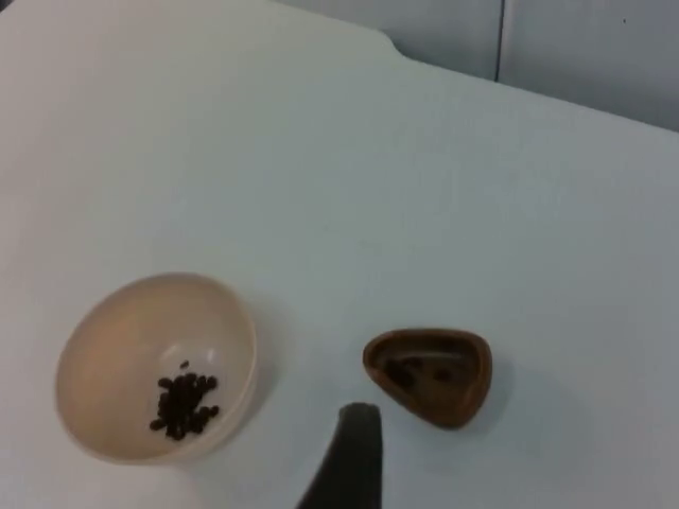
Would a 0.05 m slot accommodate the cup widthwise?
No

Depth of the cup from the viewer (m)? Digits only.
0.472

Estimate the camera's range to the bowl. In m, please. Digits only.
0.517

